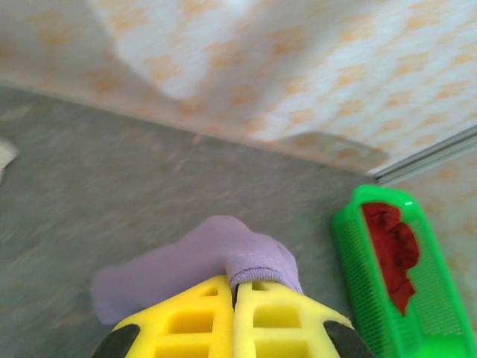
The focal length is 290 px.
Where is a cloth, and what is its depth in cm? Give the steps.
Position in the image: (395, 242)
Edges: (382, 204), (411, 295)
Size in the image = √((411 - 382)² + (295 - 204)²) = 96 px
Physical size ≈ 22.2 cm
Depth = focal length · physical size / size in the image = 290 · 22.2 / 96 = 67.1 cm
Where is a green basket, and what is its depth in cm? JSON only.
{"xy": [434, 328], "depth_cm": 63.1}
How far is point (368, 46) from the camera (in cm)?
44.0
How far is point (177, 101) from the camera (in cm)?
50.3
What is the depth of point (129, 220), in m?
0.419
